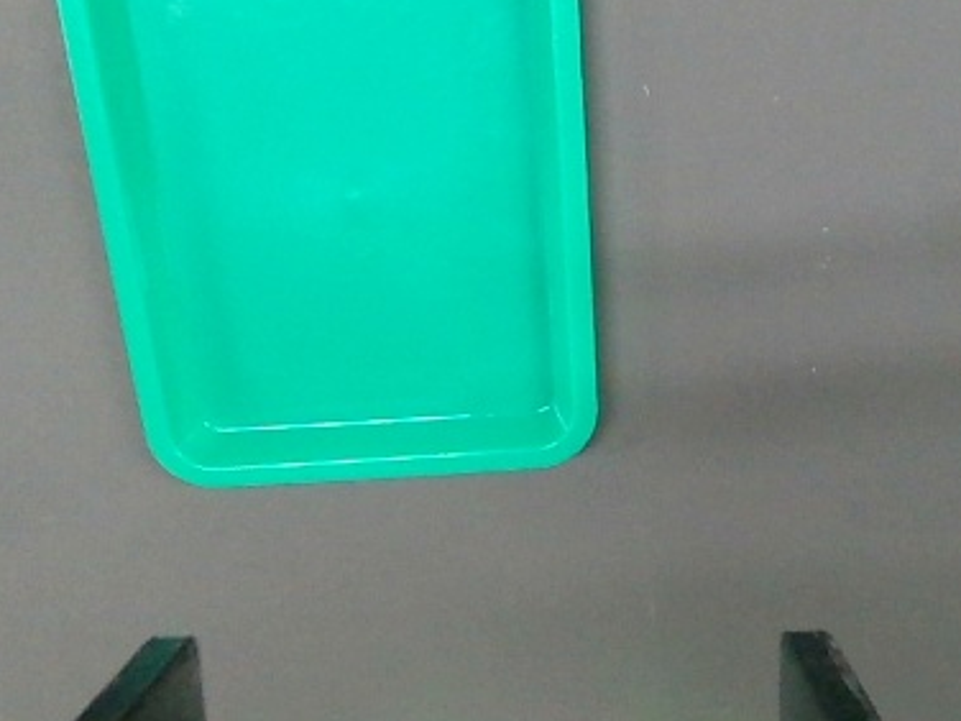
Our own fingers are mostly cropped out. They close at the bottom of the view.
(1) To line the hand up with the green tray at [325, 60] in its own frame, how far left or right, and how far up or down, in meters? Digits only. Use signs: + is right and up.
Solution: [-0.115, 0.172]
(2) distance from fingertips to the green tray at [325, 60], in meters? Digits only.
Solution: 0.439
